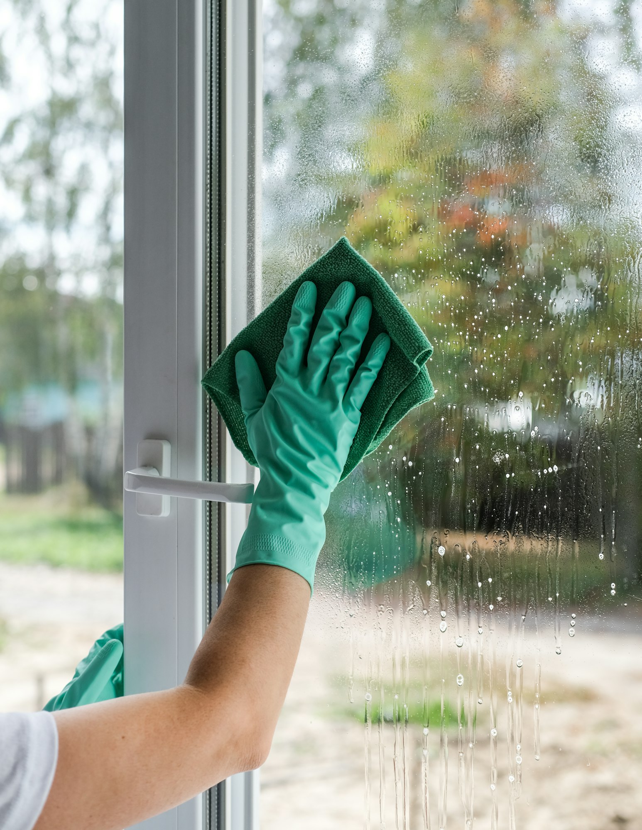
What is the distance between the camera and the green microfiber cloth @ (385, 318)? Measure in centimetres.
68.4
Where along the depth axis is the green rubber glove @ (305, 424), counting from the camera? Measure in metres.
0.695
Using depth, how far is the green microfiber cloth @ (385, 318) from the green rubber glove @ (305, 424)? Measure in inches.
4.7
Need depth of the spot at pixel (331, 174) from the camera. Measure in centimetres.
74.6
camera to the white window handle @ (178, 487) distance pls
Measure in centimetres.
74.3
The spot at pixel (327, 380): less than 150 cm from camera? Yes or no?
yes
